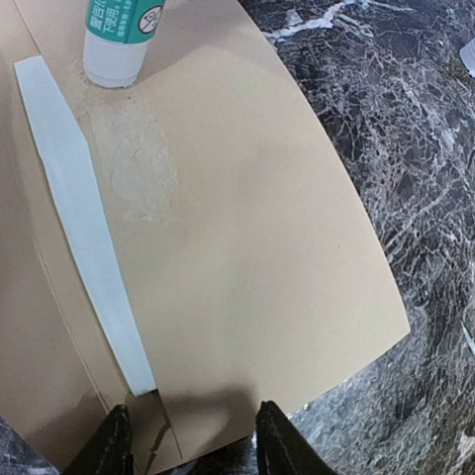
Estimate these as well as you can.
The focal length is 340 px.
Euclidean distance the envelope near [262, 292] to the glue stick near [120, 25] = 9cm
camera-to-envelope distance = 11cm
